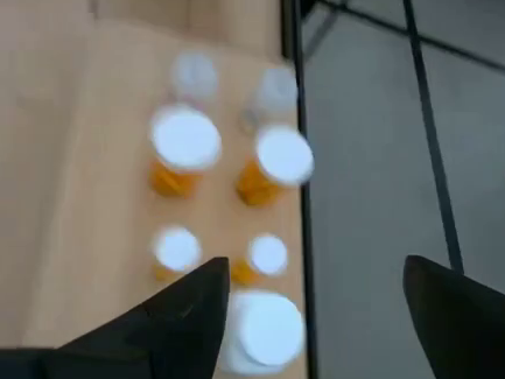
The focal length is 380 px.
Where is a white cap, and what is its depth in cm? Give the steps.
Position in the image: (186, 138)
Edge pixels: (151, 138), (219, 138)
Span in the image = 219 - 151 = 68 px
Actual span ≈ 4.4 cm
Distance = focal length * actual span / span in the image = 380 * 4.4 / 68 = 24.6 cm
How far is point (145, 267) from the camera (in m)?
0.275
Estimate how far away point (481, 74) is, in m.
2.141
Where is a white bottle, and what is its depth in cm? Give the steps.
Position in the image: (262, 337)
Edge pixels: (258, 374), (271, 291)
Span in the image = sqrt((271 - 258)^2 + (374 - 291)^2) = 84 px
Actual span ≈ 4.6 cm
Distance = focal length * actual span / span in the image = 380 * 4.6 / 84 = 20.8 cm
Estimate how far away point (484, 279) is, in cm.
161.9
